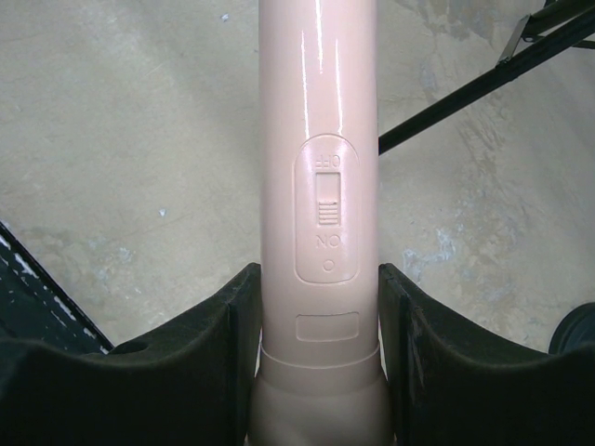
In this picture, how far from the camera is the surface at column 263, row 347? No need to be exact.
12 cm
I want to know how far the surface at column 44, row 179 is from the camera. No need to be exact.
32 cm
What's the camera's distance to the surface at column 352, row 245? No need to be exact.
11 cm
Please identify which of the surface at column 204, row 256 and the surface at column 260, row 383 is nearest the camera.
the surface at column 260, row 383
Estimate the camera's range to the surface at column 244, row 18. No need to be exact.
33 cm
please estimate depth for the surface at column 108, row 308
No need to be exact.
33 cm
